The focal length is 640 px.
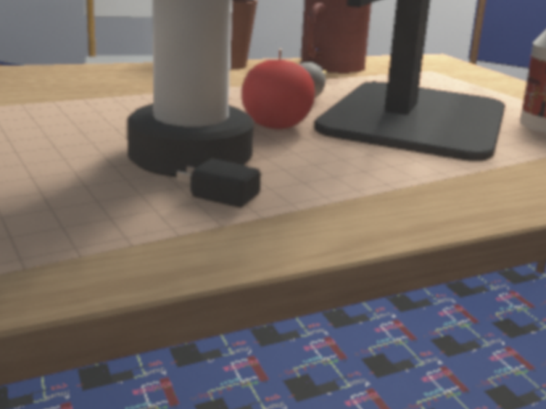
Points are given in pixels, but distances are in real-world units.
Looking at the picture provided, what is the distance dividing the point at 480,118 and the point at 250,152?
0.877ft

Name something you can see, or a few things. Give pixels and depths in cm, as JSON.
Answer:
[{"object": "mug", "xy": [334, 31], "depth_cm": 81.3}]

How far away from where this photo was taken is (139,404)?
143.9 centimetres

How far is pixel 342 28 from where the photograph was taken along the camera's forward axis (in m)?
0.81

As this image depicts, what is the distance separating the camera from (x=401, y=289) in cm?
39.9

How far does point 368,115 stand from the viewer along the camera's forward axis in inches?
24.61

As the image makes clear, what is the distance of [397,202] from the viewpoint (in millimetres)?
459

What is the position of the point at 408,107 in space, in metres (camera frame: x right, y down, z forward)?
(0.136, -0.098, 0.628)

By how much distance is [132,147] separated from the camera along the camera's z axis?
1.602ft

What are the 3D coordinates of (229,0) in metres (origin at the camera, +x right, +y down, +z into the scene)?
(-0.032, -0.151, 0.465)

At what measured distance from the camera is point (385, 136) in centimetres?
56.6

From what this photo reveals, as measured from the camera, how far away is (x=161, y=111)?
486mm
